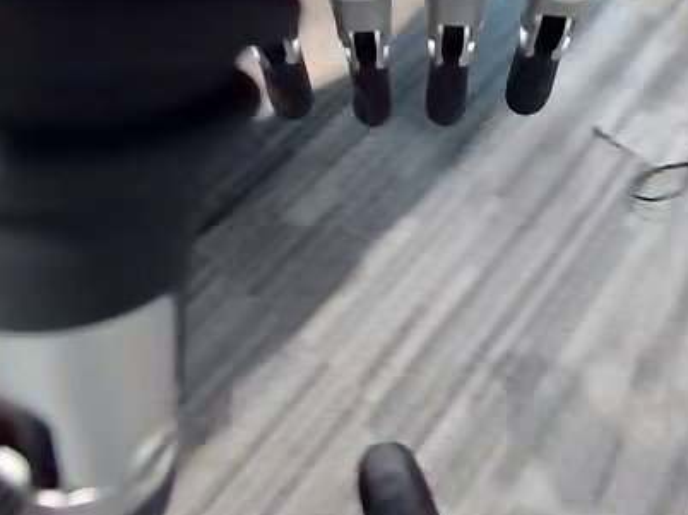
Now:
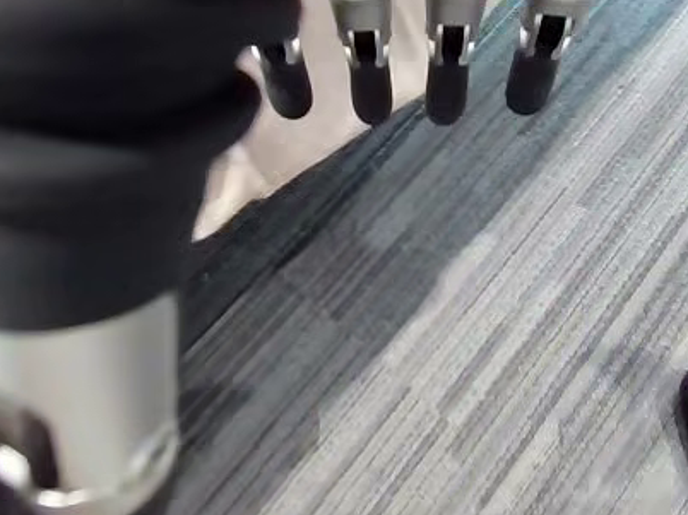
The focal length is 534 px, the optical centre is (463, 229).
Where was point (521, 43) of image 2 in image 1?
on the gripper
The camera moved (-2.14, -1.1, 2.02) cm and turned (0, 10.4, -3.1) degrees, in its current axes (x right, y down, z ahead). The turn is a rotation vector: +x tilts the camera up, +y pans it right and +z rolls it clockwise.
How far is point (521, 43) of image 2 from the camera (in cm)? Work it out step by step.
Match in image 1: it moves with the camera, so can't triangulate
Depth ≈ 17.8 cm
